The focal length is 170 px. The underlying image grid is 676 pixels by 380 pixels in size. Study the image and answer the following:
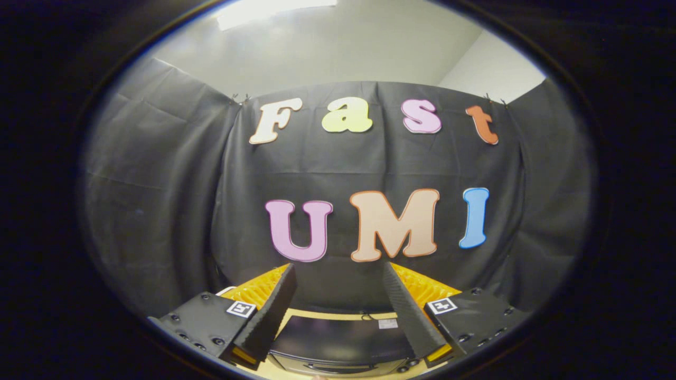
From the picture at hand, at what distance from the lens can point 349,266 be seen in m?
0.64

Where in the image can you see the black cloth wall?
(158,211)

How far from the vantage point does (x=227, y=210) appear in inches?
28.93

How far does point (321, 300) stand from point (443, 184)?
779mm

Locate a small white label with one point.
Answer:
(388, 323)

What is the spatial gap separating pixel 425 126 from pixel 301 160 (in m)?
0.61

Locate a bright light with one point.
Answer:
(274, 10)

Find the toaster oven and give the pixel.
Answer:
(338, 340)

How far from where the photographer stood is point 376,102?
0.73 meters

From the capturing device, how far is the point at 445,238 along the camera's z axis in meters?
0.61

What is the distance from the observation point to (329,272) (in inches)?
25.45

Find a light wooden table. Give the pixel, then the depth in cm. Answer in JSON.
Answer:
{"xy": [327, 315], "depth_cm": 57.0}

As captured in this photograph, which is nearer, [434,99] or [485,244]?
[485,244]

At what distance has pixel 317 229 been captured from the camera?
0.67 m

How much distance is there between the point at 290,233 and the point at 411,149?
2.167 feet

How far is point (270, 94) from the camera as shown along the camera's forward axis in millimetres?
854

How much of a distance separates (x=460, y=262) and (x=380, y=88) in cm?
108.1

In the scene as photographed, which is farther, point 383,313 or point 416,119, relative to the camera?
point 416,119

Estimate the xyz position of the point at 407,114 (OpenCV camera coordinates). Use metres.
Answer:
(0.321, -0.464, 0.713)

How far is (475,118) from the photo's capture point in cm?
66.1

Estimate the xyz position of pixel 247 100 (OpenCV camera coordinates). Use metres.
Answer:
(-0.652, -0.769, 0.889)
